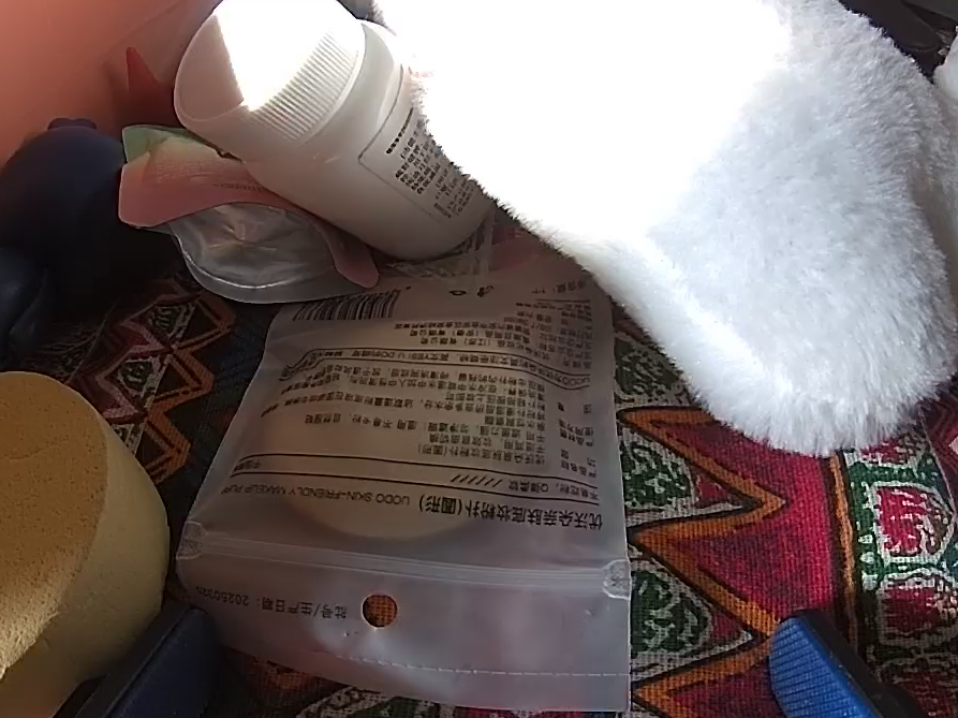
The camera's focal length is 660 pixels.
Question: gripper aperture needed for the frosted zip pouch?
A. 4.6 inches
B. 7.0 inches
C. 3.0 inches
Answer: C.

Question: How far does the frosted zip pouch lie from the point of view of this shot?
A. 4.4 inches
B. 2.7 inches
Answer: A.

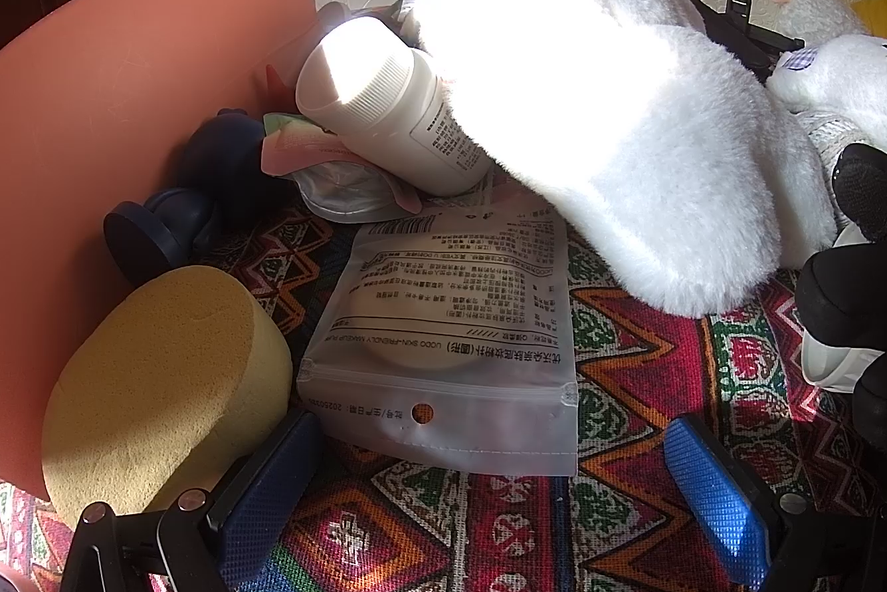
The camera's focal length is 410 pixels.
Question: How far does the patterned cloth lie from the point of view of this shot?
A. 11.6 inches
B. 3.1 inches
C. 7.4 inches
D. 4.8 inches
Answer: B.

